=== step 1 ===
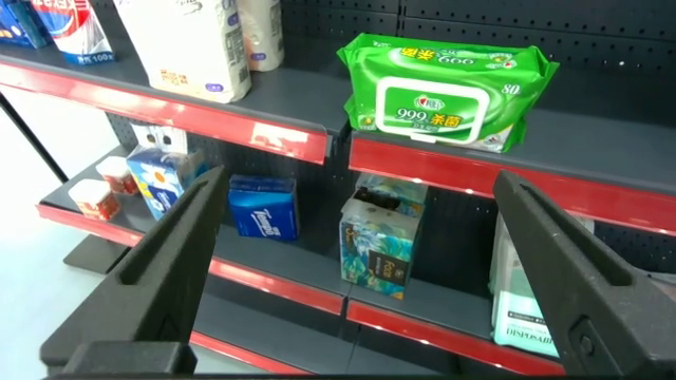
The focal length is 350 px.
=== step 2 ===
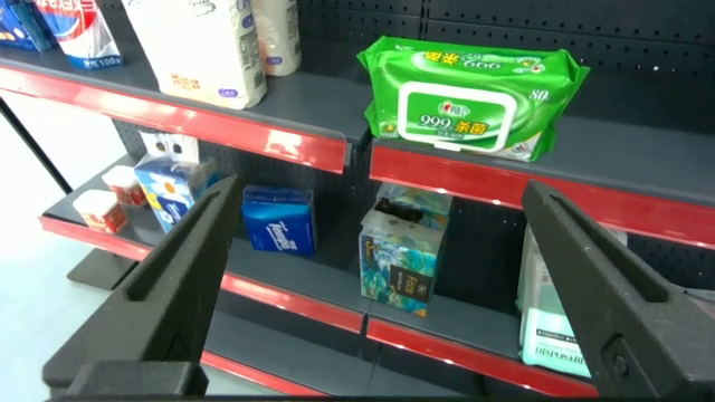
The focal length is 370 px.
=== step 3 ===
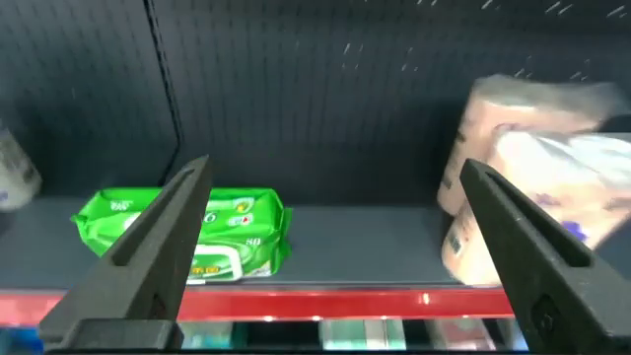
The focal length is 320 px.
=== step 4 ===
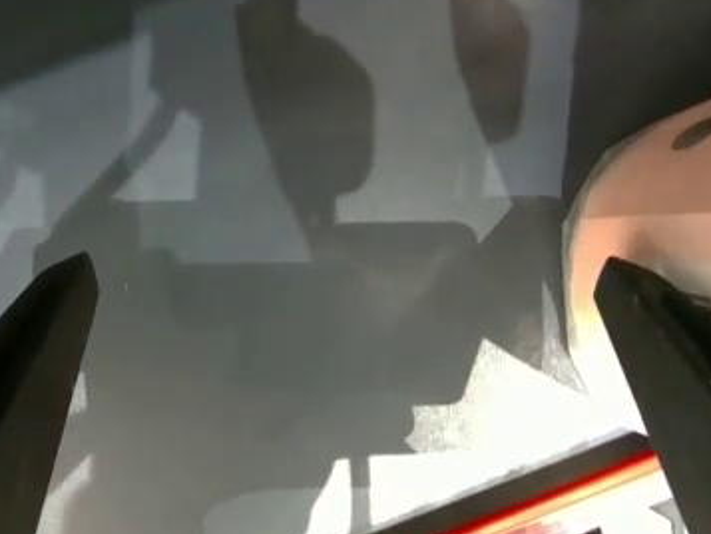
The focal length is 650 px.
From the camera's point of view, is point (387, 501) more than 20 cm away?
No.
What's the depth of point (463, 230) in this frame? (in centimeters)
Around 16.4 cm.
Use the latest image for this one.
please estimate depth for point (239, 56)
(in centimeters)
Around 15.6 cm.
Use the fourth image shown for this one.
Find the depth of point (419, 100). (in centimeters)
Around 16.2 cm.
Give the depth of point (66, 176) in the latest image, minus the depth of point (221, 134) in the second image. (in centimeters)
-33.6 cm.
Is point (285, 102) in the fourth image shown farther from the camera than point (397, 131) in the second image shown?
No.
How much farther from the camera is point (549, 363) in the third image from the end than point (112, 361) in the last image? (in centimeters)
46.1 cm.
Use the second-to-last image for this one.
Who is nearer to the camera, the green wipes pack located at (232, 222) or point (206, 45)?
The green wipes pack located at (232, 222).
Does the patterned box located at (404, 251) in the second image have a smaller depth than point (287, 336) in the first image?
Yes.
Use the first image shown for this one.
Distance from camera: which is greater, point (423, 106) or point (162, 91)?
Point (162, 91).
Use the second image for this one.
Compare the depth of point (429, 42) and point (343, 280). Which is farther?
Point (343, 280).
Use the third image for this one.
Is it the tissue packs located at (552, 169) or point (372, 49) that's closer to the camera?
The tissue packs located at (552, 169).
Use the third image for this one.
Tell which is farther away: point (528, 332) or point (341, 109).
Point (341, 109).
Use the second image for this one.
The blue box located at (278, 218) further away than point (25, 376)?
No.
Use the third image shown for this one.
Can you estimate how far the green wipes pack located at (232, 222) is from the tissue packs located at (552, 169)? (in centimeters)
Around 31.6 cm.
